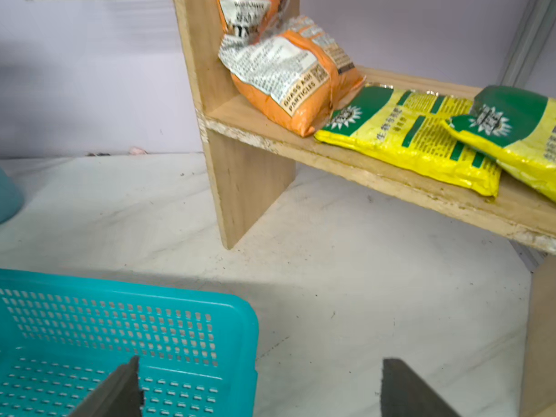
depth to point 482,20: 517 mm.
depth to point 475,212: 221 mm.
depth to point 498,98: 246 mm.
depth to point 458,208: 226 mm.
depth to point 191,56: 288 mm.
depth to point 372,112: 273 mm.
